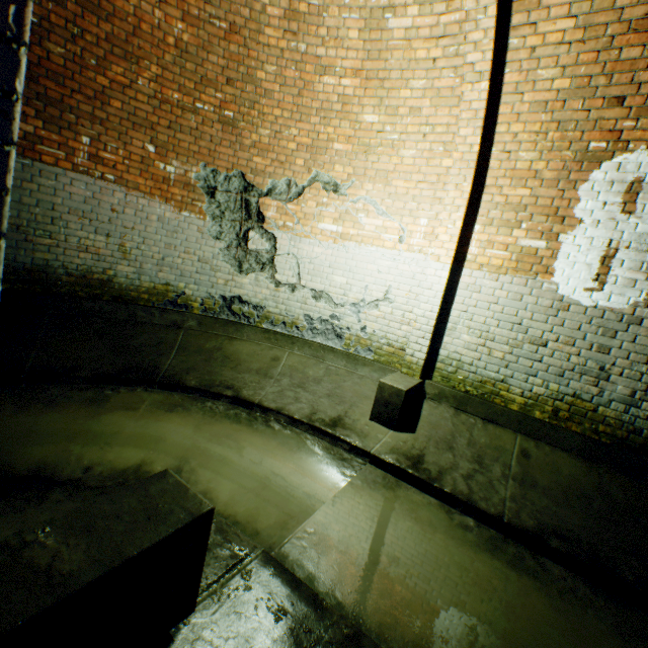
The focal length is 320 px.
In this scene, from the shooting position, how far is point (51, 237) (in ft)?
14.1

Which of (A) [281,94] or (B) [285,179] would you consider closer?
(A) [281,94]

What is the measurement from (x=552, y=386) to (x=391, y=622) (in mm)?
3147

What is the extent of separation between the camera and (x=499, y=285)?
402cm

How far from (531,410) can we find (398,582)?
2771 millimetres

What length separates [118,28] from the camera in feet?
12.4

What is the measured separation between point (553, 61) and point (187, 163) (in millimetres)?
4539

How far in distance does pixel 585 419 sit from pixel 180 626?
13.7 ft

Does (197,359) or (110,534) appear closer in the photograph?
(110,534)

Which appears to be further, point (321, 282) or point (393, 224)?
point (321, 282)

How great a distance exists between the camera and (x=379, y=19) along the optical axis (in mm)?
3492

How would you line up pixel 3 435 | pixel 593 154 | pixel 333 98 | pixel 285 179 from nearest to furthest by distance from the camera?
1. pixel 3 435
2. pixel 593 154
3. pixel 333 98
4. pixel 285 179

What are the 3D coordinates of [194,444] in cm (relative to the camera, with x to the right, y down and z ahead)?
(-120, 113, 301)

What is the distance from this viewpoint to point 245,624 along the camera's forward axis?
4.94ft

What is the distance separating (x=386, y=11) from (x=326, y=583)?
16.8ft

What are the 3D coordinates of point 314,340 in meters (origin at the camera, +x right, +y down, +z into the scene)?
(-0.16, 0.27, 5.24)

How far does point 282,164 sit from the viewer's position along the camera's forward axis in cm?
488

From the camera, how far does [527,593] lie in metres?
2.21

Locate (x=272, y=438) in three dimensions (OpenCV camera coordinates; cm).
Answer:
(-54, 121, 342)

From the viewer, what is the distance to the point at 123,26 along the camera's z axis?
3.78 meters

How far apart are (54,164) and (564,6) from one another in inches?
225

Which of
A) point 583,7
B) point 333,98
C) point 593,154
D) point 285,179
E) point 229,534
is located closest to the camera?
point 229,534

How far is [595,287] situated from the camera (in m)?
3.54
